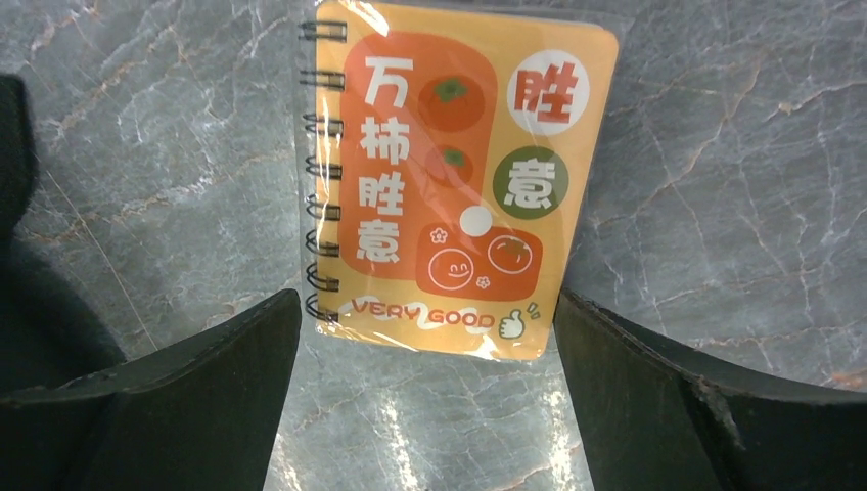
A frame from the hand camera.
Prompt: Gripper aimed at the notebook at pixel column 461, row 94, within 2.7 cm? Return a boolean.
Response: false

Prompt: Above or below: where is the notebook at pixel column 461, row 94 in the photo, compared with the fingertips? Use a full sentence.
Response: The notebook at pixel column 461, row 94 appears above the fingertips in the photo.

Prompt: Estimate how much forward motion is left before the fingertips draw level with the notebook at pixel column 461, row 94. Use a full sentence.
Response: The along-axis distance from the fingertips to the notebook at pixel column 461, row 94 works out to 0.024 m.

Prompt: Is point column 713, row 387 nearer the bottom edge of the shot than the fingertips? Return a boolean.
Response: True.

